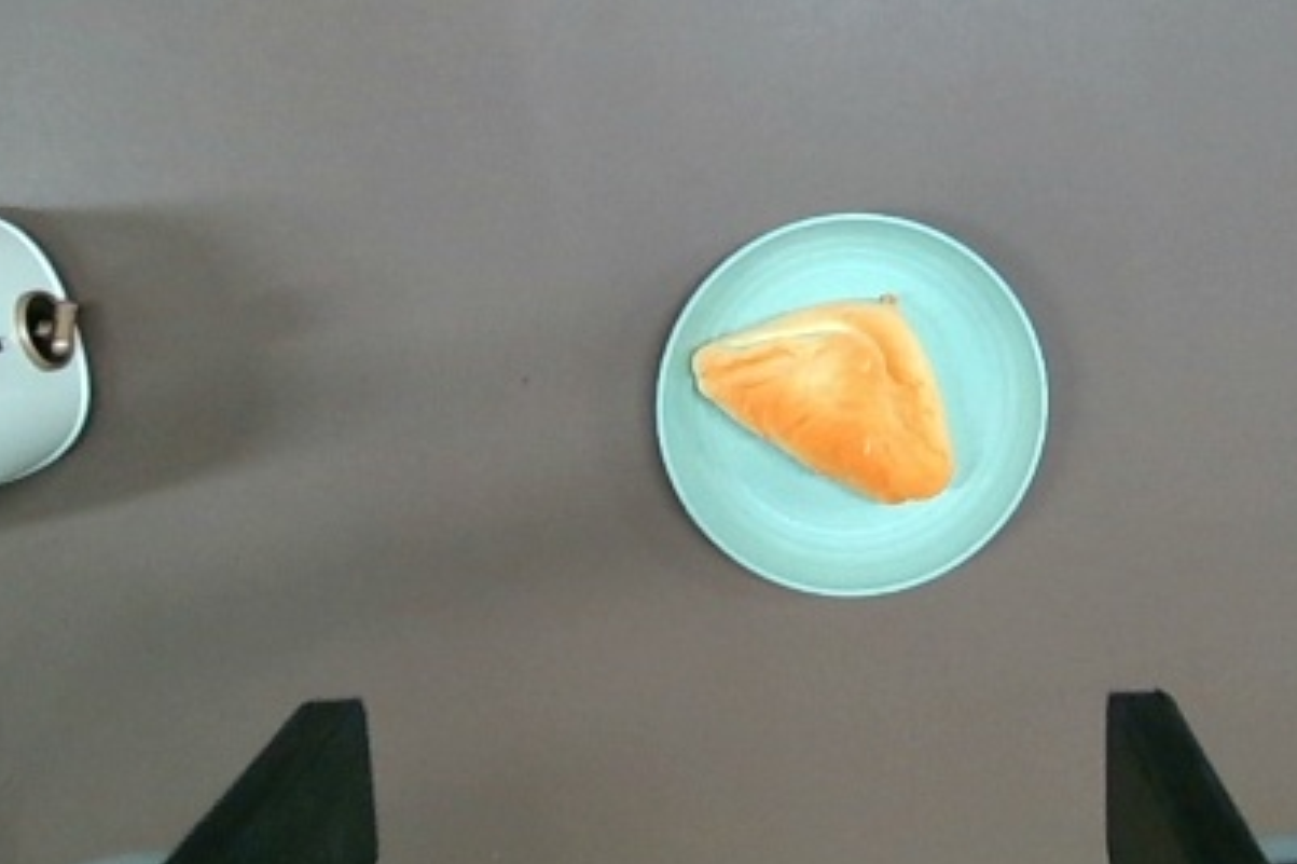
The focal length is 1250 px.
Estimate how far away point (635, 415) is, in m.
0.651
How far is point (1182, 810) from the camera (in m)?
0.110
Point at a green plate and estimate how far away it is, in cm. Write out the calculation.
Location: (797, 529)
Endpoints: (658, 404), (1046, 404)
Apparent size = 1046 − 658 = 388 px
True size ≈ 20.1 cm
Depth = focal length × true size ÷ apparent size = 1250 × 20.1 ÷ 388 = 64.8 cm
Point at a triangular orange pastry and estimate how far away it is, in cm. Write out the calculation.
Location: (832, 383)
Endpoints: (759, 434), (936, 383)
Apparent size = √((936 − 759)² + (434 − 383)²) = 184 px
True size ≈ 9.4 cm
Depth = focal length × true size ÷ apparent size = 1250 × 9.4 ÷ 184 = 63.9 cm
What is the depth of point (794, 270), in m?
0.641
